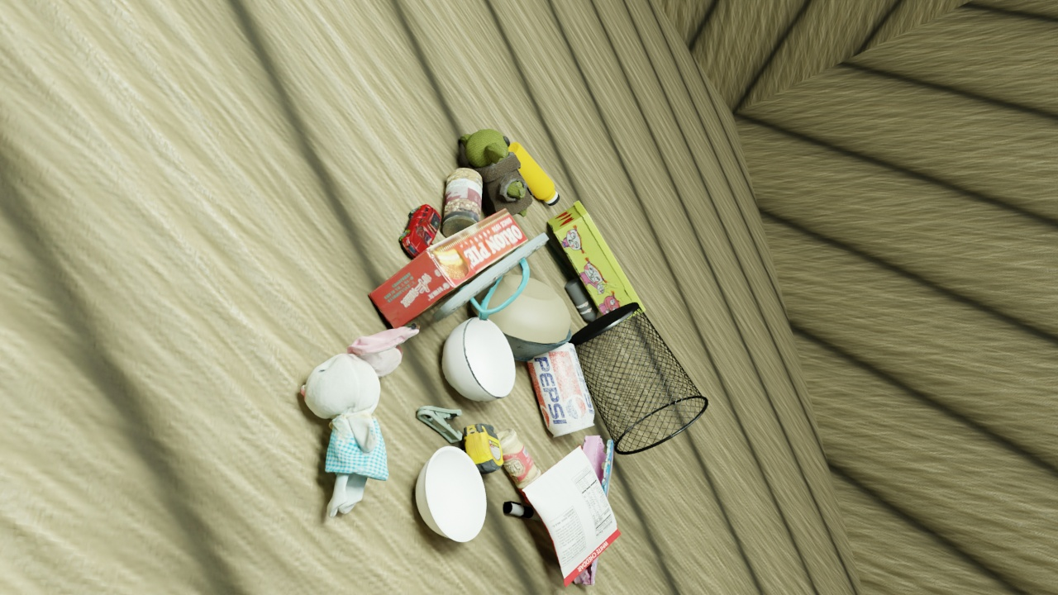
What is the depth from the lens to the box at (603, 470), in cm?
115.8
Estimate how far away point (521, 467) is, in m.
1.026
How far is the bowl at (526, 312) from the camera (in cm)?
111.2
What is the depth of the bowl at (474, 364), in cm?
101.8
